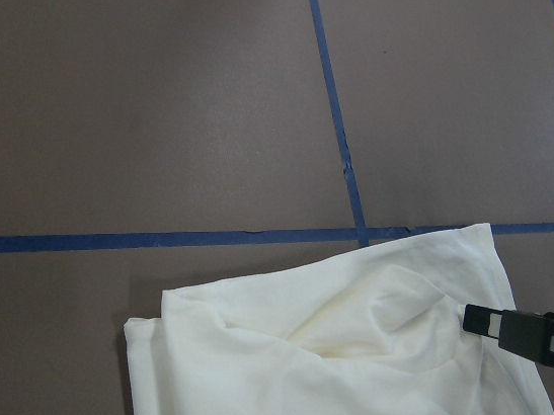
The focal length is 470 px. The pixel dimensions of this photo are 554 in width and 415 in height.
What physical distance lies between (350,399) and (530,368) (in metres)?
0.190

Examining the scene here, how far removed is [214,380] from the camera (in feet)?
0.963

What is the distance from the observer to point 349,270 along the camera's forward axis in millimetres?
362

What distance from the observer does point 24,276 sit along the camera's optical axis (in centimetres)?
27.3

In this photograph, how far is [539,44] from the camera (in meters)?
0.602

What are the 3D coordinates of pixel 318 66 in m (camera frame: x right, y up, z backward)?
(0.038, 0.128, -0.428)

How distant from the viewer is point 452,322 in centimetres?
39.3

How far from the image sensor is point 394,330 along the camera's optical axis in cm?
36.4

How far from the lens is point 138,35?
0.358 m

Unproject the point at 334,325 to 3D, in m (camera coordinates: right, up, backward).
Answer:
(0.042, -0.086, -0.341)

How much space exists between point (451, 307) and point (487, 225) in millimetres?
98

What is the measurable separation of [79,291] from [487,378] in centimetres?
32.5

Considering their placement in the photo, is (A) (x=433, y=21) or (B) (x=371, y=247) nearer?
(B) (x=371, y=247)

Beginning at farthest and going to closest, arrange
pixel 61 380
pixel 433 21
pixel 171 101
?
pixel 433 21
pixel 171 101
pixel 61 380

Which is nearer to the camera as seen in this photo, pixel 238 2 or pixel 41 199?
pixel 41 199

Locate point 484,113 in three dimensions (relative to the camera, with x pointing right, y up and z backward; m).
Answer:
(0.223, 0.101, -0.509)

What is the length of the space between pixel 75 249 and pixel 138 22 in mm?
184

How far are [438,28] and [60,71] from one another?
397 mm

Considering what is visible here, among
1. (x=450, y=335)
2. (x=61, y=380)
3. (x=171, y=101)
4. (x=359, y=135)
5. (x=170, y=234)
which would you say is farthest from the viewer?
(x=359, y=135)

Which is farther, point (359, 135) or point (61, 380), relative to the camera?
point (359, 135)

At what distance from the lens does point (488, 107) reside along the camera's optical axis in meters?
0.515

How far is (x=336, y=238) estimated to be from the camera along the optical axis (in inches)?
14.77

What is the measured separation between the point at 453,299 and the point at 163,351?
0.247 metres
